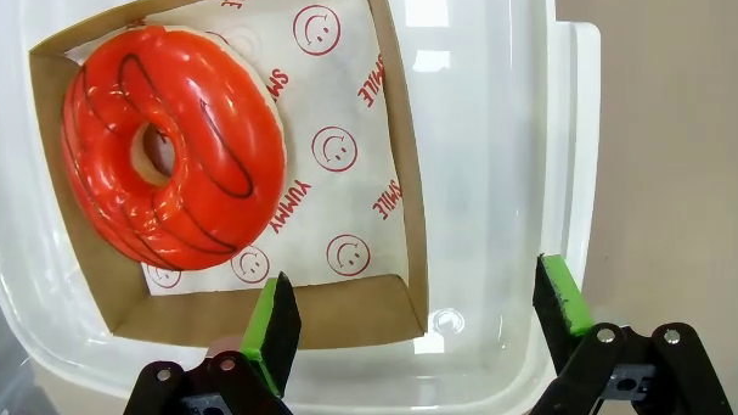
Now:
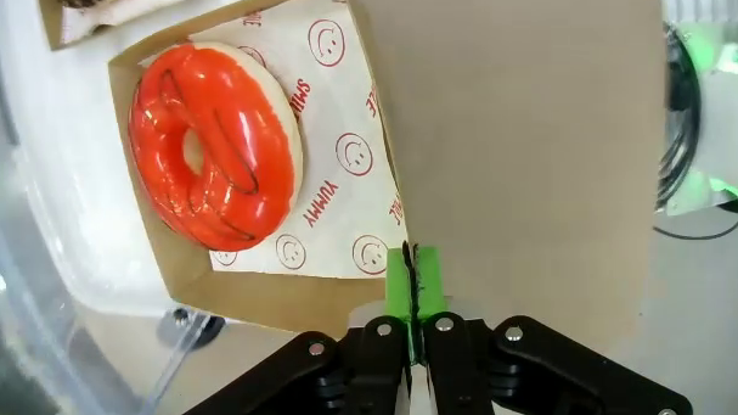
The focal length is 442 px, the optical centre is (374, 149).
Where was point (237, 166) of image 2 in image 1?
moved
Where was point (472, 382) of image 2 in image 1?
on the gripper
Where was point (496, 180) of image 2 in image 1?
[733, 212]
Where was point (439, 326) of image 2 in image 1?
on the gripper
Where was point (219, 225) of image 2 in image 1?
moved
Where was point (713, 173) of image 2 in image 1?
out of view
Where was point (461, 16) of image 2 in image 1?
out of view
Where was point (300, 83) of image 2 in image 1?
moved
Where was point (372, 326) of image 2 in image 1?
on the gripper
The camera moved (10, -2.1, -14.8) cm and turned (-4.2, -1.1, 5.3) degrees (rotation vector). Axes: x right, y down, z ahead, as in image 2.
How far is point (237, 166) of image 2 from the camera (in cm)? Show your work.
Same point in image 1: it moved, so can't triangulate
Depth by eye ≈ 15.6 cm
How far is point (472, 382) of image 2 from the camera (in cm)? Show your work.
Same point in image 1: it moves with the camera, so can't triangulate
Depth by eye ≈ 8.0 cm
